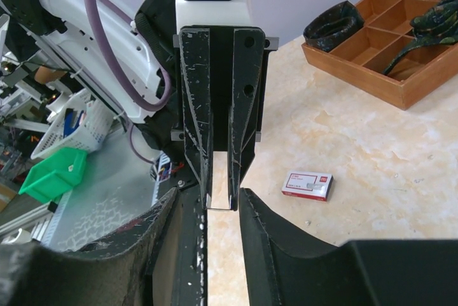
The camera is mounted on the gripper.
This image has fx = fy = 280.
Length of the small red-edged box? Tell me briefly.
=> Approximately 6.7 centimeters.
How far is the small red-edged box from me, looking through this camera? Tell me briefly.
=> Close to 40.5 centimeters.
